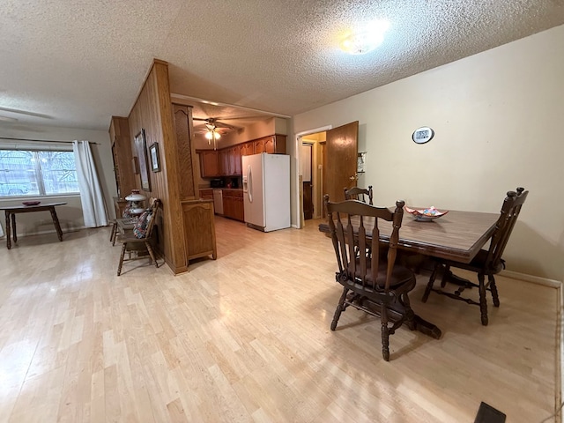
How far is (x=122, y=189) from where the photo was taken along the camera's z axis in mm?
4867

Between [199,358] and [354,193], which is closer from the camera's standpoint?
[199,358]

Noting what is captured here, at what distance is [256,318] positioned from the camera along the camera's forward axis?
182 centimetres

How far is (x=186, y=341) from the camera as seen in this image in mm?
1587

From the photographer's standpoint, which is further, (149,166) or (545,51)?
(149,166)

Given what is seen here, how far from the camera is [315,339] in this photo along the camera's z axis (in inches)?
62.0

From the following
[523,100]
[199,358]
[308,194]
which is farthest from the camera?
[308,194]

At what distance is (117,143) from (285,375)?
534 centimetres

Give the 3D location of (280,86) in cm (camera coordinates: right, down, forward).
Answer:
(-2, -178, 318)

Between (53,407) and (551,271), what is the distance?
4006 mm

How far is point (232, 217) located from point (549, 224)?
5.62 metres

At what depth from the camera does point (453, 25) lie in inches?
77.2

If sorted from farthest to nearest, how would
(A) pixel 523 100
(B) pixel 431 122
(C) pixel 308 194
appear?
(C) pixel 308 194 → (B) pixel 431 122 → (A) pixel 523 100

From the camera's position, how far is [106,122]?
4.82m

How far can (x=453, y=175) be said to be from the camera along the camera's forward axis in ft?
8.92

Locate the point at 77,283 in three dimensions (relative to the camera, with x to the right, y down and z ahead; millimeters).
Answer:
(-2303, 807, 2508)

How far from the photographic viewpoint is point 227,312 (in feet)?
6.28

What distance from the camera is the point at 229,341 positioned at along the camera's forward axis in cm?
158

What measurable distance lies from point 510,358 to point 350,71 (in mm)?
3045

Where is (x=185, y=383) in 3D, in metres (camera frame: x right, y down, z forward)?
(-0.54, 0.97, 1.26)

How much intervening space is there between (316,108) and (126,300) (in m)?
4.14

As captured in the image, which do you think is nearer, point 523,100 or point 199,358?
point 199,358

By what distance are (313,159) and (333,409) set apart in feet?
17.7
